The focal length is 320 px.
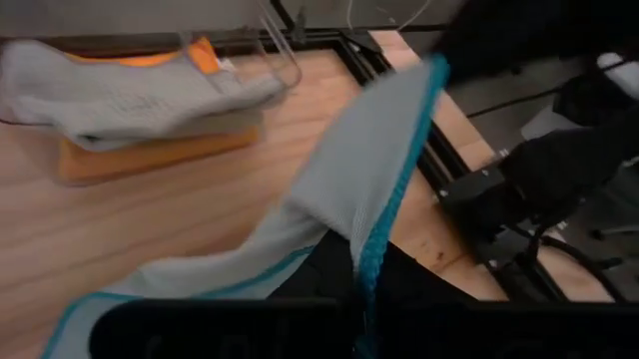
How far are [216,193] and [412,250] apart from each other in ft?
0.81

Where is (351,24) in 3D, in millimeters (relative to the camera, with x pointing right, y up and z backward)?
(201, 1055, -2147)

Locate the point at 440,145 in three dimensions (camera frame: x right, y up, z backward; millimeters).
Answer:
(185, 58, -501)

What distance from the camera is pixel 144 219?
310 mm

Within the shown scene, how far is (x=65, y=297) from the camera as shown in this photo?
0.26 meters

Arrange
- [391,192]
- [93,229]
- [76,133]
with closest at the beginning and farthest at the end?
[391,192]
[76,133]
[93,229]

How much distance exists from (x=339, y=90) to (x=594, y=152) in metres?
0.33

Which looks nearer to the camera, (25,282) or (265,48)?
(25,282)

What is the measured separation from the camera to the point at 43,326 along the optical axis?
0.24 m

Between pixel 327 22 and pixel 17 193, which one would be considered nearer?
pixel 17 193

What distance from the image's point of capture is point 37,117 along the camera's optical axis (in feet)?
0.74

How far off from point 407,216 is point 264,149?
0.21m

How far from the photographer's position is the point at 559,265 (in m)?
0.48

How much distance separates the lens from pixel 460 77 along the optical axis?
5.11 inches

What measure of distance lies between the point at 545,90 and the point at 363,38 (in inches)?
106.62

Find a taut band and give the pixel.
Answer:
(369,171)

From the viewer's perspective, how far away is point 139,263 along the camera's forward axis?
29.0 cm

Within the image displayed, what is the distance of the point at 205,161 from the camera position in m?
0.36
